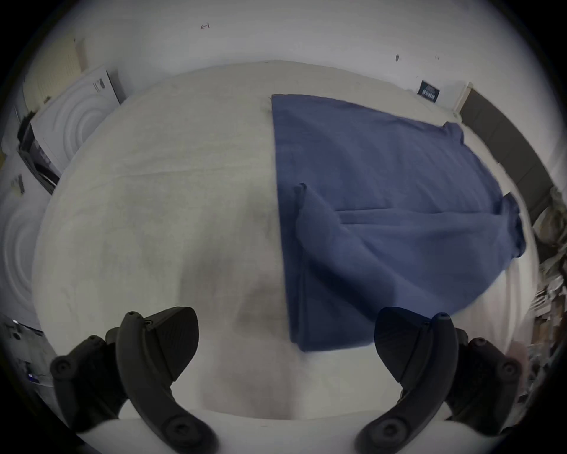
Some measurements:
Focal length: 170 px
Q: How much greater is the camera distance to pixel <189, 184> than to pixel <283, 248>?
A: About 2.7 cm
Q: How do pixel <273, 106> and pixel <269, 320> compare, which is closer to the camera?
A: Pixel <269, 320>
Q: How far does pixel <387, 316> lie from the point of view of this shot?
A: About 7.3 cm
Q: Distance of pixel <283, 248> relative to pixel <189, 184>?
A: About 12.7 cm
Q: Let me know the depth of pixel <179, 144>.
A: About 19.9 cm
